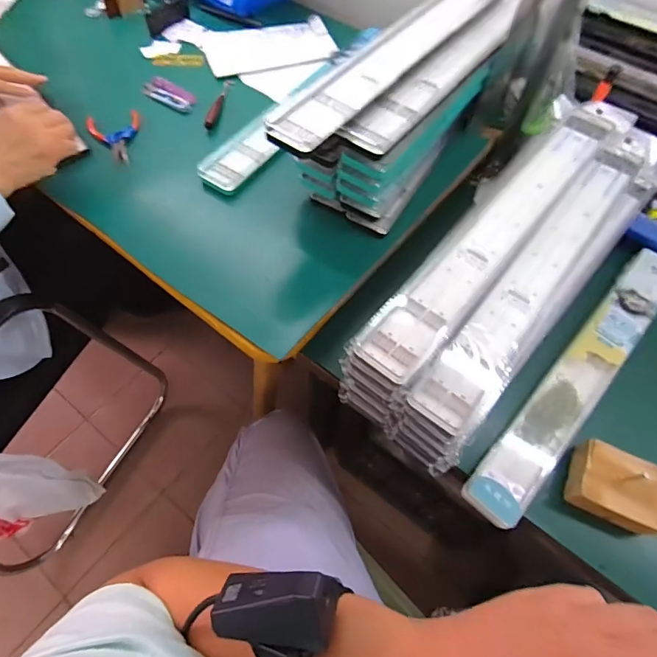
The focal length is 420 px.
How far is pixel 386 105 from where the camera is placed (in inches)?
19.57

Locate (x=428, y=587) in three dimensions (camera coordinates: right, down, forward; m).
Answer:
(0.234, 0.611, 0.977)

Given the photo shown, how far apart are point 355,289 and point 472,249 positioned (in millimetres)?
134

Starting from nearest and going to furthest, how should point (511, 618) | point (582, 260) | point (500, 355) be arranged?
point (511, 618) → point (500, 355) → point (582, 260)

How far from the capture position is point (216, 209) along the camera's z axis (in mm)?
725

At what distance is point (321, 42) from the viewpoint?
747 mm

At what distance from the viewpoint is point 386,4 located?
77.0 centimetres

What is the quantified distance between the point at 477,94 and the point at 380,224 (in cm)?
24.4

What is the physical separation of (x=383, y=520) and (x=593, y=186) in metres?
0.86

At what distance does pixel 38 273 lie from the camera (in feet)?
2.33

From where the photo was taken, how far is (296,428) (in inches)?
27.21

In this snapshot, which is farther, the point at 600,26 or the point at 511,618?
the point at 600,26

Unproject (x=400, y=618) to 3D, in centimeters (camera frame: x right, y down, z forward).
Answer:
(3.9, 16.0, 22.6)

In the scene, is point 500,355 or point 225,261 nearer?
point 500,355

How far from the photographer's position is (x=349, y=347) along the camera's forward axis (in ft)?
1.27

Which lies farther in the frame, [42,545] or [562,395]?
[42,545]

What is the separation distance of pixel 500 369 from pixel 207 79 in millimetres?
635

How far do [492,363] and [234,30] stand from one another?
0.73 m

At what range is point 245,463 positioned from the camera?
624 millimetres

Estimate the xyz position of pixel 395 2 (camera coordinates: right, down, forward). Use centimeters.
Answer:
(11.0, -55.0, 76.1)

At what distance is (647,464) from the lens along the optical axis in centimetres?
44.6

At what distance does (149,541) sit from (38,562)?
239 mm

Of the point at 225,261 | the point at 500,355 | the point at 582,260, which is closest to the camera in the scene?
the point at 500,355
